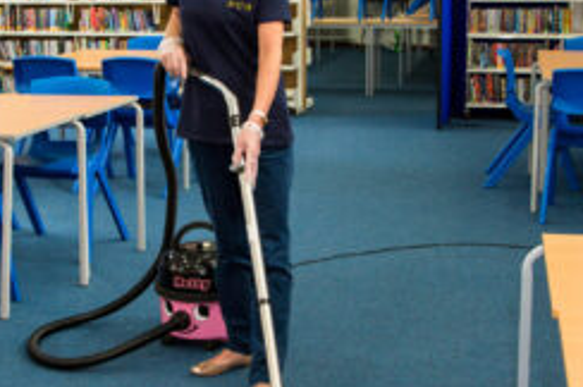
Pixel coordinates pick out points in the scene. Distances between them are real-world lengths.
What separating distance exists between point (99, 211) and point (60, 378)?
7.83 feet

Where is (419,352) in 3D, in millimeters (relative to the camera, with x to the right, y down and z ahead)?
(441, 548, 3902)

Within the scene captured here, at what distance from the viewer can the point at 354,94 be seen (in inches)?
430

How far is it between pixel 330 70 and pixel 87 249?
844 centimetres

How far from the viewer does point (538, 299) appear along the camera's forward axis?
14.7 feet

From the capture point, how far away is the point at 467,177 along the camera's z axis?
22.7ft

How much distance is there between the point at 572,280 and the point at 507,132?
6.67 m

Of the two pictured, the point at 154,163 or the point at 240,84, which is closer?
the point at 240,84

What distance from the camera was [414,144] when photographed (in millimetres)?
8163

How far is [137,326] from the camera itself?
412 cm

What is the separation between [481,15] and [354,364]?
6.26m

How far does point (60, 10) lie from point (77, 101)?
16.4ft

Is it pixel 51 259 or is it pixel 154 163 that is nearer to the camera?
pixel 51 259

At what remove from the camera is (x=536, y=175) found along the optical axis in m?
5.97

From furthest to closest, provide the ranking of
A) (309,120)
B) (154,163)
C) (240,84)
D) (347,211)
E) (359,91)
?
1. (359,91)
2. (309,120)
3. (154,163)
4. (347,211)
5. (240,84)

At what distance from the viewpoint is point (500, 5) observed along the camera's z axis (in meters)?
9.46

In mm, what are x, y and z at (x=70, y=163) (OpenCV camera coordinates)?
(-1026, -139, 5081)

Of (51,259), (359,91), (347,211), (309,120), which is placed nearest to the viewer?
(51,259)

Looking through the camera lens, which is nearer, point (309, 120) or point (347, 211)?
point (347, 211)

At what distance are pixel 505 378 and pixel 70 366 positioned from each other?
1424mm

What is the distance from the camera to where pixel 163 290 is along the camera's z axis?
12.6 feet

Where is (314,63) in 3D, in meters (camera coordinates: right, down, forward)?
(0.27, -1.57, 13.30)

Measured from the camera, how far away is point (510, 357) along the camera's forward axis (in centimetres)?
386
